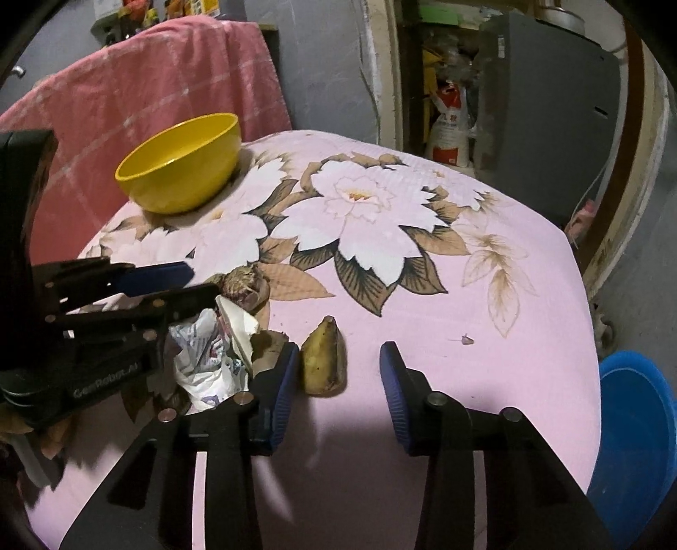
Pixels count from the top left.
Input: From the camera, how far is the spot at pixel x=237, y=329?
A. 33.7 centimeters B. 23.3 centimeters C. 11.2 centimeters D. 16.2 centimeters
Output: C
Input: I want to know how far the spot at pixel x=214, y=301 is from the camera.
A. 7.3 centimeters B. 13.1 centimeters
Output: B
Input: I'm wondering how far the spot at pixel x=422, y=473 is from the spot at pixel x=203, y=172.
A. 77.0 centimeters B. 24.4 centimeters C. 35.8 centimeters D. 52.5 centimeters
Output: B
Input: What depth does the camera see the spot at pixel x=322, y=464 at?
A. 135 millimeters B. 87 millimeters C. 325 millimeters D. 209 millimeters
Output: B
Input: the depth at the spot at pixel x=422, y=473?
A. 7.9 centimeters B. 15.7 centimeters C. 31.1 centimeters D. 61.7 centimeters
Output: A
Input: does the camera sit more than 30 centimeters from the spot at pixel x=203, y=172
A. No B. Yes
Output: A
